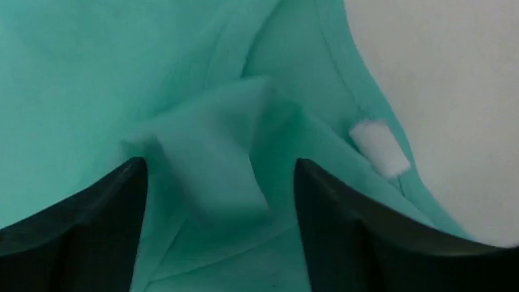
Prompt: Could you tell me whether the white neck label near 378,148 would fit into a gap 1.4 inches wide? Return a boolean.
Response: True

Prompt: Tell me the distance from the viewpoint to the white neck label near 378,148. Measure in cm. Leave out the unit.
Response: 17.8

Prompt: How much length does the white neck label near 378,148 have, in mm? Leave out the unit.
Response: 29

